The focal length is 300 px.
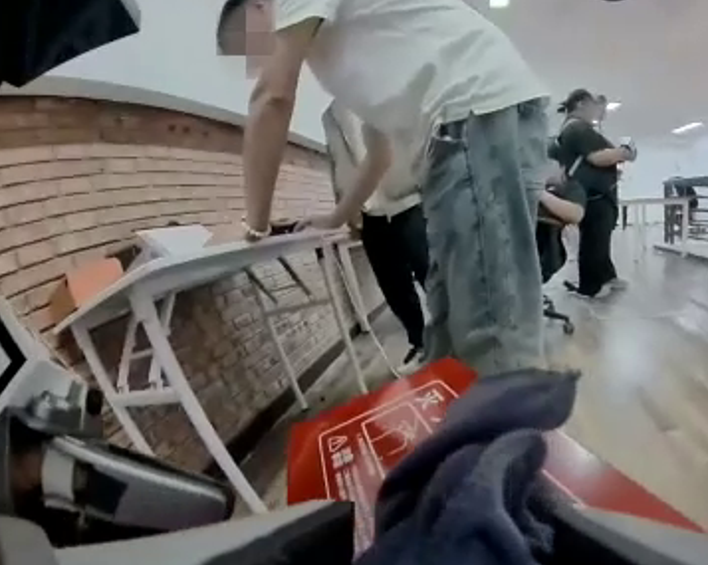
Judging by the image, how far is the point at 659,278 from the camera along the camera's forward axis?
5.961ft

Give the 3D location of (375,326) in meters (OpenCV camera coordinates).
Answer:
(0.178, 0.367, 2.567)

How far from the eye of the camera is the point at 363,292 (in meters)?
2.71

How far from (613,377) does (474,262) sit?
3.165 ft

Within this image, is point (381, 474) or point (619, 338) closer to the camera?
point (381, 474)

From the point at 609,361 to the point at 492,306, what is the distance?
99.2cm

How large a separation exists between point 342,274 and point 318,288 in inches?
15.10

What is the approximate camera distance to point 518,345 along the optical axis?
57.2 centimetres

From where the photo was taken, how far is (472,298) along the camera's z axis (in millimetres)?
569

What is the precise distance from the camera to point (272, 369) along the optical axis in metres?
1.54

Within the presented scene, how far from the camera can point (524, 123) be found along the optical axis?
1.562ft

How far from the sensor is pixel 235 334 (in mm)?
1401

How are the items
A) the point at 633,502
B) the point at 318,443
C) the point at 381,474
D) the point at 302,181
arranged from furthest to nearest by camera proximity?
1. the point at 302,181
2. the point at 318,443
3. the point at 381,474
4. the point at 633,502

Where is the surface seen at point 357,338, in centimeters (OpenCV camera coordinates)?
(2.3, 43.6, 239.8)

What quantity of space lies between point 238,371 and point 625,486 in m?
1.46

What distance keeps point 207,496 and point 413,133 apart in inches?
25.60

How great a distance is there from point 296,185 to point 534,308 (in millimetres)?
1873

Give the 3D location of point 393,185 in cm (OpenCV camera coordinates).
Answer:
(13.1, -35.1, 109.3)

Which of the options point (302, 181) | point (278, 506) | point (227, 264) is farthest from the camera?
point (302, 181)

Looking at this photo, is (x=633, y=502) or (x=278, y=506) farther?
(x=278, y=506)

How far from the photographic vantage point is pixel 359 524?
0.14 metres

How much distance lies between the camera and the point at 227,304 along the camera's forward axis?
1402mm

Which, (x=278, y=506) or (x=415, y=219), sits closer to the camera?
(x=278, y=506)
